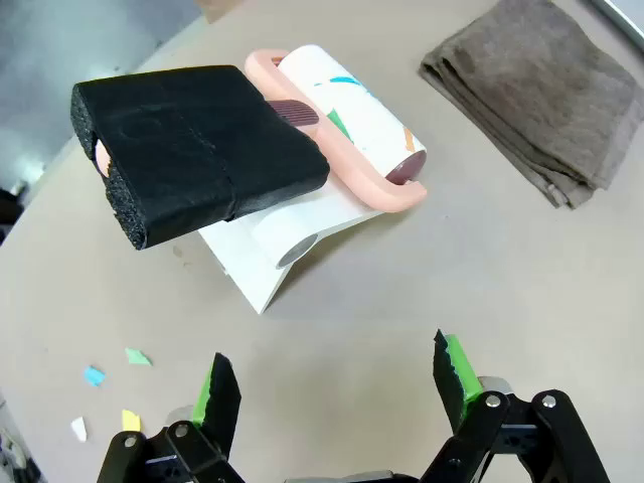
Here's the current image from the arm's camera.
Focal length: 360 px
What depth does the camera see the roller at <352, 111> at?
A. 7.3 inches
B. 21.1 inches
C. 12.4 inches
A
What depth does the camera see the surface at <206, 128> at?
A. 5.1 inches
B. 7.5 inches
A
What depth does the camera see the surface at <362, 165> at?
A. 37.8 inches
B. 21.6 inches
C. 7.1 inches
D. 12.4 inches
C
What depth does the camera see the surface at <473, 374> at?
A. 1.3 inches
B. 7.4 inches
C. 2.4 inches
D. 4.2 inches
D
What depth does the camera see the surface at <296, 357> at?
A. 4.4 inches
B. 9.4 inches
B
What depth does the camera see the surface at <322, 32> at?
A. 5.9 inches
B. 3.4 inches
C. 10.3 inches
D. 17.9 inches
C
